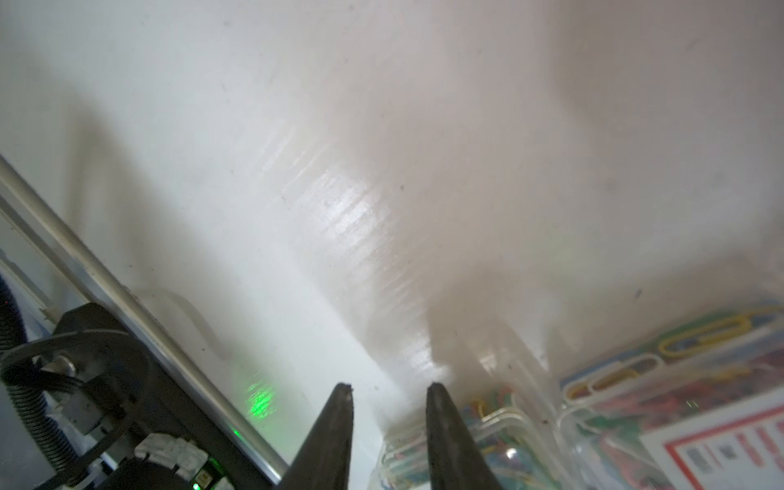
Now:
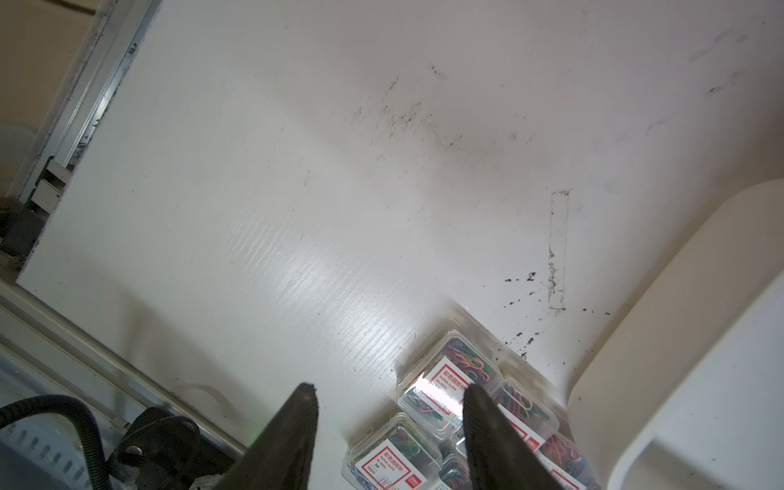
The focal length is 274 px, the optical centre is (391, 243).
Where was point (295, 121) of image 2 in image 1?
out of view
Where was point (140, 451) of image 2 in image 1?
[71, 368]
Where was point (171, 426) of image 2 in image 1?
[116, 346]
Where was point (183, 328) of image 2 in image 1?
[139, 175]
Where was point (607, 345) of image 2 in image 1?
out of view
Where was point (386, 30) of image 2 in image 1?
out of view
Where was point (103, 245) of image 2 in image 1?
out of view
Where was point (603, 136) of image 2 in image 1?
out of view
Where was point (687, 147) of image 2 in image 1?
out of view
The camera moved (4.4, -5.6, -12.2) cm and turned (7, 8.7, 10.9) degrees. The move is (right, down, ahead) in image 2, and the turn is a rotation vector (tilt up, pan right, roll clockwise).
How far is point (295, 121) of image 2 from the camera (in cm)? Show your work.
Same point in image 1: out of view, so can't triangulate
Estimated depth ≈ 19.0 cm
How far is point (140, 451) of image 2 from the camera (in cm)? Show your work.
Same point in image 1: (71, 368)
Lens distortion: small, but non-square pixels can throw off triangulation
Estimated depth ≈ 22.7 cm
